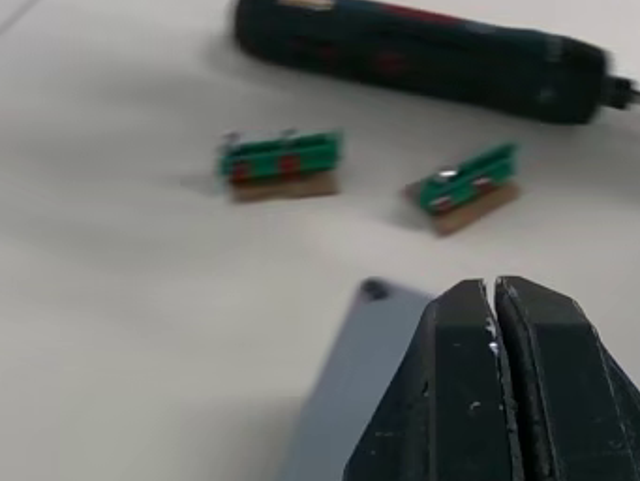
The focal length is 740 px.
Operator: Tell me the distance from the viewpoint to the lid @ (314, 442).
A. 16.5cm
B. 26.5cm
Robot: A
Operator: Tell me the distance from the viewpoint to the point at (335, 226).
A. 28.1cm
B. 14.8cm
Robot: A
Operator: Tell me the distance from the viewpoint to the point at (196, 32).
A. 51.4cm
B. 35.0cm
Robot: B
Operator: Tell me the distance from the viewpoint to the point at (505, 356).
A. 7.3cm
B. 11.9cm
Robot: A
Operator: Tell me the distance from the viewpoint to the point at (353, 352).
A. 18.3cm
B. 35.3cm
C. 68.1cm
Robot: A
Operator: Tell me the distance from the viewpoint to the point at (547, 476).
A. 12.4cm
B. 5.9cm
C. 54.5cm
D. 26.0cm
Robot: B
